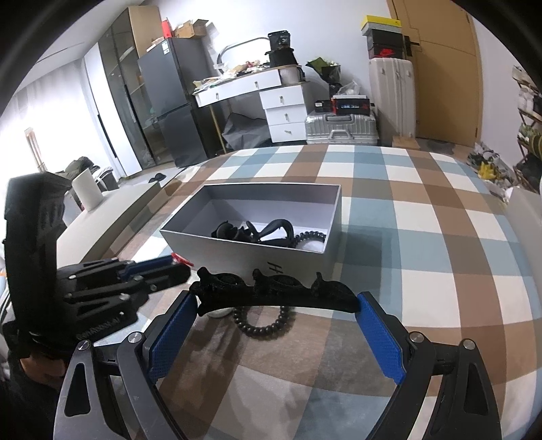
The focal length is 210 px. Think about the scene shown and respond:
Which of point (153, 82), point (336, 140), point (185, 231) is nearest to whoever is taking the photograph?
point (185, 231)

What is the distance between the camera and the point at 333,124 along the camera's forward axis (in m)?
1.16

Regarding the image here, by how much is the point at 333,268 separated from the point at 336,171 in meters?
0.23

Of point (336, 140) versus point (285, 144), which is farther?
point (285, 144)

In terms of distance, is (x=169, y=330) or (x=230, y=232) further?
(x=230, y=232)

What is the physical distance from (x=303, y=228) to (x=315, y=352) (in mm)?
150

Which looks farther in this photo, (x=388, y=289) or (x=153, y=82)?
(x=153, y=82)

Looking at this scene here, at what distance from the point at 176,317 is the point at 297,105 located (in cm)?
164.7

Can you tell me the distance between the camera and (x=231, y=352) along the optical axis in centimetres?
15.9

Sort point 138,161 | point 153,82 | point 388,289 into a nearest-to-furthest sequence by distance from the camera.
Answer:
1. point 388,289
2. point 153,82
3. point 138,161

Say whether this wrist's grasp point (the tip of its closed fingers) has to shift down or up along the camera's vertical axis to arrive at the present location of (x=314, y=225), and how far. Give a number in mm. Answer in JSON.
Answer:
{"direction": "up", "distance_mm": 48}

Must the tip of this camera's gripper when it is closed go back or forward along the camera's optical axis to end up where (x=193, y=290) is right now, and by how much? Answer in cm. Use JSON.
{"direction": "back", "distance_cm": 2.2}

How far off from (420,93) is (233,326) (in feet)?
7.03

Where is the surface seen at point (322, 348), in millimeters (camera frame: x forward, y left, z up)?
(149, -37, -92)

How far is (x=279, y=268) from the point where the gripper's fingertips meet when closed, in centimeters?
4.3

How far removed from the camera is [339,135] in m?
1.19

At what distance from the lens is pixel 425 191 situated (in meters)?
0.27

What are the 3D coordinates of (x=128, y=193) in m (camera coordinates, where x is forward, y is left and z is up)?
(0.418, 0.372, 0.105)

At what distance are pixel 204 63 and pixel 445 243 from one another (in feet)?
8.09

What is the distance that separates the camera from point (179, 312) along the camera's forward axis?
0.09 m

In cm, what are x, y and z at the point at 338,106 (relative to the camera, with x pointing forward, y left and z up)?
(108.6, -38.4, 80.1)

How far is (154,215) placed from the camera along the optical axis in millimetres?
385

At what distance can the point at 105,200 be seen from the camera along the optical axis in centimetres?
46.1

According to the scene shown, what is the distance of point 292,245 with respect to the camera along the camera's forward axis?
0.753 feet

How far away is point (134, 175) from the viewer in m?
2.58

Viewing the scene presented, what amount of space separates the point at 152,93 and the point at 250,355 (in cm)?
236.4

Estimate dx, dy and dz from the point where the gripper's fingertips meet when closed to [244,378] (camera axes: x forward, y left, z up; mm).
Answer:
(10, 28, -80)
